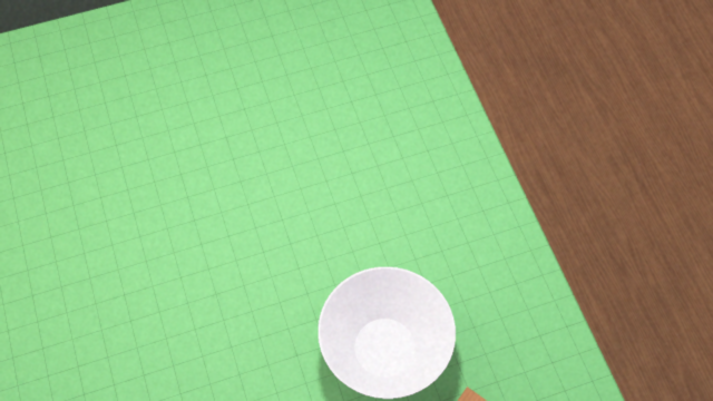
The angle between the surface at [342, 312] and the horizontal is 57 degrees.
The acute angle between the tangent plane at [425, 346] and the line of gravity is 33 degrees.
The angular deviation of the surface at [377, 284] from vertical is 33 degrees.
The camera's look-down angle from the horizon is 63 degrees.
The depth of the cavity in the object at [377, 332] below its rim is 5.0 centimetres.
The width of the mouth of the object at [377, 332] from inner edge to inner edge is 12.2 centimetres.
